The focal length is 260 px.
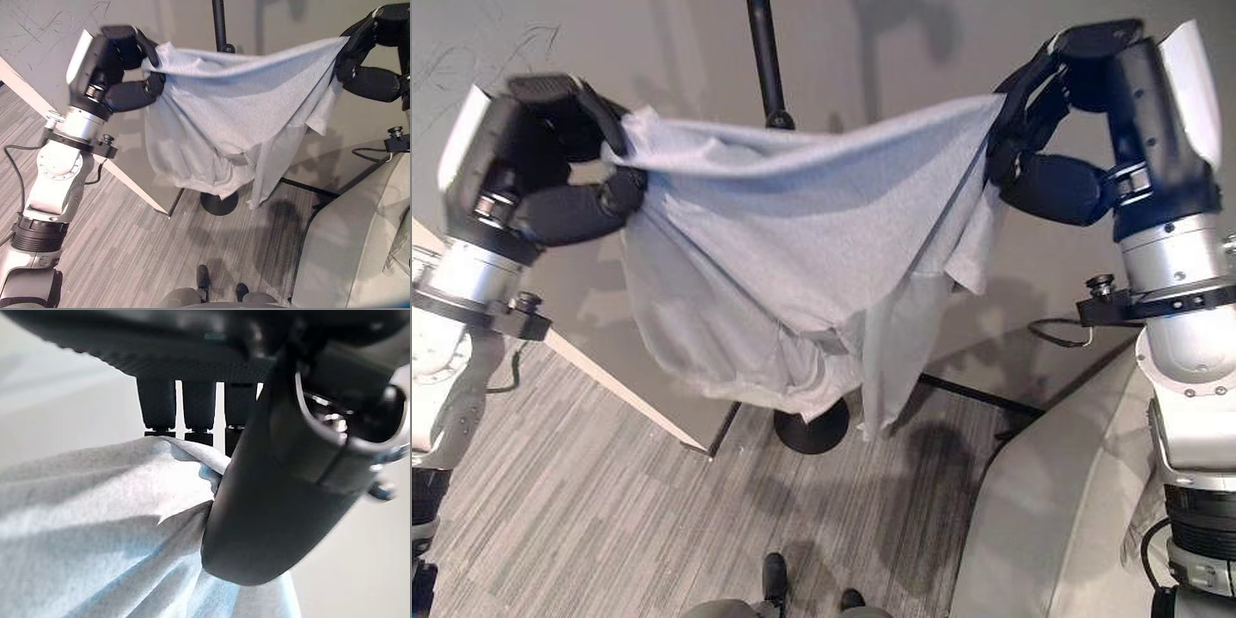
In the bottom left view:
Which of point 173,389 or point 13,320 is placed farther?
point 173,389

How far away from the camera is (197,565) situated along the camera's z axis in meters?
0.118

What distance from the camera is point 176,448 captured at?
12.5 cm

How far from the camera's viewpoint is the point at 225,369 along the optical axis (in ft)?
0.230

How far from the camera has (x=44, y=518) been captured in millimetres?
111

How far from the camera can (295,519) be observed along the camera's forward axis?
0.068 meters

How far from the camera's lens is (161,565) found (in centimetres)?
10.7

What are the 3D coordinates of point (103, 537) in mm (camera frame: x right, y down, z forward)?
(-41, 29, 109)

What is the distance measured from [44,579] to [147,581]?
0.037 meters

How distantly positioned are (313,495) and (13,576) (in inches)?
4.33

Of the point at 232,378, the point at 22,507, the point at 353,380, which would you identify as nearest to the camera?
the point at 353,380

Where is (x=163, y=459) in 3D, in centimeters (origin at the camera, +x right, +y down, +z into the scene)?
(-1.9, -0.2, 12.3)

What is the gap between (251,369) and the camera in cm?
6.9

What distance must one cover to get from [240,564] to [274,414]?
0.056m

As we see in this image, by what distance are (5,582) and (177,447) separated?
0.082 metres

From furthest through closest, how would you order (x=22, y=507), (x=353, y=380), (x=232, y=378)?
(x=22, y=507) > (x=232, y=378) > (x=353, y=380)

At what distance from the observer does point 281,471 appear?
2.41 inches

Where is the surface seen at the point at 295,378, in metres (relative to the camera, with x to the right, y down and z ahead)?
(0.018, -0.017, 0.051)

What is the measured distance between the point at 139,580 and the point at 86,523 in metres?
0.031

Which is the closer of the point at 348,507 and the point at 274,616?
the point at 348,507

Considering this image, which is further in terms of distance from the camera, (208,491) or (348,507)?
(208,491)

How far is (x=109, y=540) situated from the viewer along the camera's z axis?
0.109 meters

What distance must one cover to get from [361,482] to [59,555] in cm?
10.9
